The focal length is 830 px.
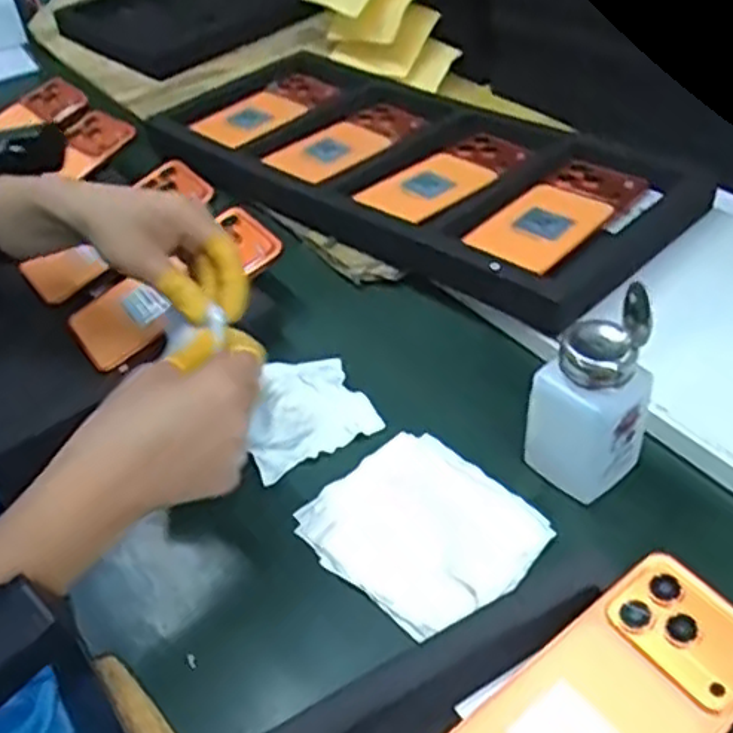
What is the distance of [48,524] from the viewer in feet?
1.265

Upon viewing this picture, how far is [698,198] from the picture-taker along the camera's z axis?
670 mm

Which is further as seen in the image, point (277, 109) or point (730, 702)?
point (277, 109)

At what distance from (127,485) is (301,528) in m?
0.129

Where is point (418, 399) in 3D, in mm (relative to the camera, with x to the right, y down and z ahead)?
(35, 22, 559)

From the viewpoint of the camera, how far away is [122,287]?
24.99 inches

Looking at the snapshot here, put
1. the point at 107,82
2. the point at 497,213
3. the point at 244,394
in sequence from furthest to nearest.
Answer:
the point at 107,82 > the point at 497,213 > the point at 244,394

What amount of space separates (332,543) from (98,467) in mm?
154

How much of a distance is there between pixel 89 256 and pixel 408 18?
46.8 cm

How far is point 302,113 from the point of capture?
0.844 meters

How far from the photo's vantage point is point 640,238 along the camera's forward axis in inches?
24.77

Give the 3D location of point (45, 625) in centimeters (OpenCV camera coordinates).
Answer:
(-13.4, 10.8, 34.0)

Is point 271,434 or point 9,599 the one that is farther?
point 271,434

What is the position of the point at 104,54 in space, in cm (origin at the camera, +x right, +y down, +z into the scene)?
(-30.5, -36.3, 95.8)

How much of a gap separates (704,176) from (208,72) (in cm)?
57.7

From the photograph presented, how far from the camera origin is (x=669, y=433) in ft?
1.634

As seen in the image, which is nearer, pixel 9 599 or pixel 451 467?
pixel 9 599

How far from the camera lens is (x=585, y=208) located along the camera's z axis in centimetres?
66.6

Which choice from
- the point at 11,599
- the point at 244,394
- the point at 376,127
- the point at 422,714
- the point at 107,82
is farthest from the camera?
the point at 107,82

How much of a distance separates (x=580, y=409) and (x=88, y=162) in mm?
529

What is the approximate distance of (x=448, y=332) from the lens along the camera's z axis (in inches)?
23.32

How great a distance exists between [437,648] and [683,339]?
0.276 m

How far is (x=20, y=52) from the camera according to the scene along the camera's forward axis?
1.112m
